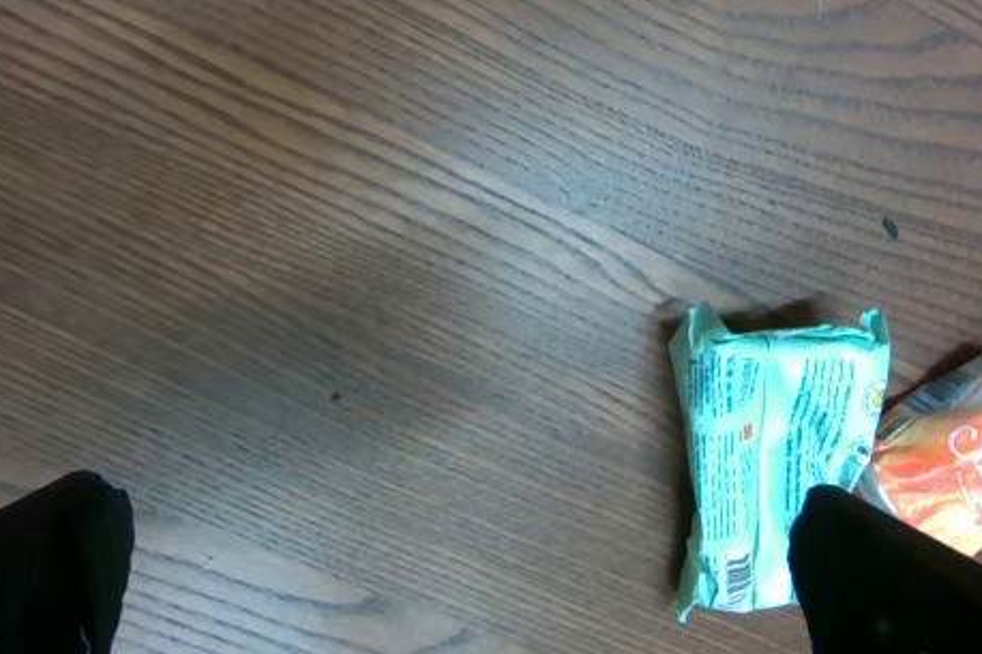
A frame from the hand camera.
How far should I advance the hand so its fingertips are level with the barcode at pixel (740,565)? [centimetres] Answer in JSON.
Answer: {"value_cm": 10.8}
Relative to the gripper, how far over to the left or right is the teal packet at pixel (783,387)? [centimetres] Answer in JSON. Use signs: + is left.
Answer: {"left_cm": -11.3}
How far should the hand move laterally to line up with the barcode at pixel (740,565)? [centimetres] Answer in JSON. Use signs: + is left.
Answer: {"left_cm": -10.4}
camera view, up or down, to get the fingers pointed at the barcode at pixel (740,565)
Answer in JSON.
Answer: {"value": "down"}
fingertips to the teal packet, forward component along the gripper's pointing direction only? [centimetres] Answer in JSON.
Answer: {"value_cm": 12.6}
